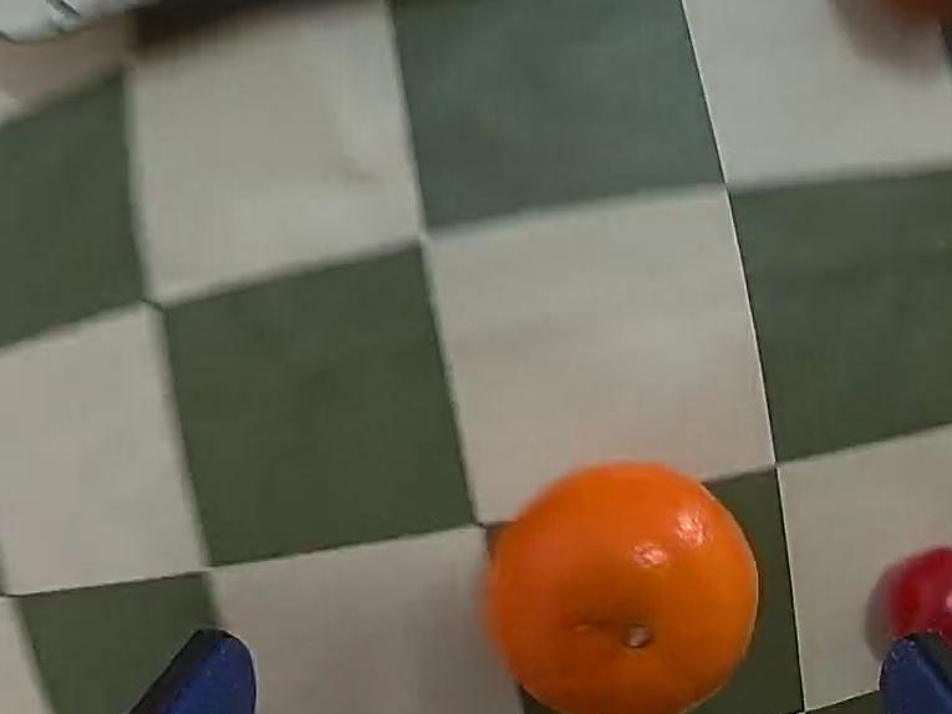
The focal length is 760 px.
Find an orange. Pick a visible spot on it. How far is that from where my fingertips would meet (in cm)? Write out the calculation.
Where the fingertips would meet: pixel (562, 610), depth ≈ 13.1 cm
Orange: pixel (620, 592), depth ≈ 15.0 cm
Ahead = object depth - fingertip depth = 15.0 - 13.1 = 1.9 cm
Right of the fingertips ≈ 1.2 cm
Down from the fingertips ≈ 0.1 cm
Distance = sqrt(ahead^2 + right^2 + down^2) = sqrt(1.9^2 + 1.2^2 + 0.1^2) = 2.2 cm
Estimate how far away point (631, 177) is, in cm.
18.7
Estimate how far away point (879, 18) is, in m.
0.185
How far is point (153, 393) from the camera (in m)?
0.185
